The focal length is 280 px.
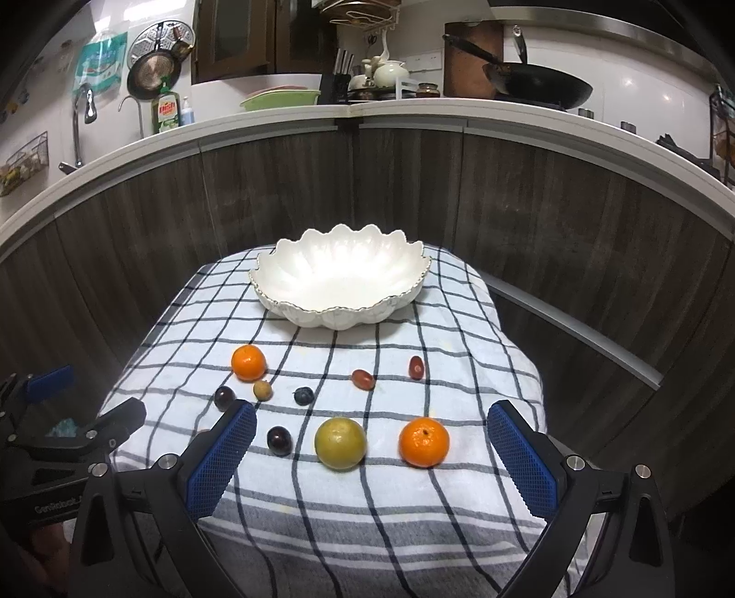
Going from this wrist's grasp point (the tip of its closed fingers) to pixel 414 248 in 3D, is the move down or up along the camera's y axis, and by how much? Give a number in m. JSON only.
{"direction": "up", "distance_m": 0.154}

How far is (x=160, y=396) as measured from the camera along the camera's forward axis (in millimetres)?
289

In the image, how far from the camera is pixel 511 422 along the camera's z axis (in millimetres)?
86

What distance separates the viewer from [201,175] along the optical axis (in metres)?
0.520

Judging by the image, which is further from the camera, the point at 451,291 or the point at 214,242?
the point at 214,242

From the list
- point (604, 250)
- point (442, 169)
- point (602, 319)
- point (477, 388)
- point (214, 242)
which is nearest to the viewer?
point (477, 388)

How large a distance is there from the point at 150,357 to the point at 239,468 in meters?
0.263

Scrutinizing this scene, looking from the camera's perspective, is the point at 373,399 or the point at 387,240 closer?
the point at 373,399

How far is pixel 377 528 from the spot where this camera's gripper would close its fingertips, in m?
0.149

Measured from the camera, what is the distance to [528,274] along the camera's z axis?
0.528 meters

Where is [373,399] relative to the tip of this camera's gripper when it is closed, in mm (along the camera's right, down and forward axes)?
(2, 54, 173)

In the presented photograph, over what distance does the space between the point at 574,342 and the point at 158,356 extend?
77.6cm

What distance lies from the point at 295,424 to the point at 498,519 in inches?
8.62

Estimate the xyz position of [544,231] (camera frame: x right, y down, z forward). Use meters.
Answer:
(0.336, -0.165, 0.459)

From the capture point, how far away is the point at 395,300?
13.63 inches

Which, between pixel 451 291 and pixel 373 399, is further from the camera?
pixel 451 291

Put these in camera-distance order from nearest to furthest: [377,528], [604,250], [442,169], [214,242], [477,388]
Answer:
[377,528] → [477,388] → [604,250] → [442,169] → [214,242]

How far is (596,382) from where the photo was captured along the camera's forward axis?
0.465 m

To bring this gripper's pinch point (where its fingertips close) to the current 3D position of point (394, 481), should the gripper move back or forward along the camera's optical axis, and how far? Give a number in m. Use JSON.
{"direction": "forward", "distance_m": 0.093}

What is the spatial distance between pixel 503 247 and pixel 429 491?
20.07 inches

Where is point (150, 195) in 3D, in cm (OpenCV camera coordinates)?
(-49.6, -27.2, 44.9)

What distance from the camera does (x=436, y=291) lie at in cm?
46.3

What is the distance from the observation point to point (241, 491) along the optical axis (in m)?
0.207

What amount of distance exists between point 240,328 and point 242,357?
0.358 ft

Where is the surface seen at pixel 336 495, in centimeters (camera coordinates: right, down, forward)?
(-3.1, 15.6, 21.2)

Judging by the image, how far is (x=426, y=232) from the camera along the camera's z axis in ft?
2.285

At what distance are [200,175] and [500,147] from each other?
25.92 inches
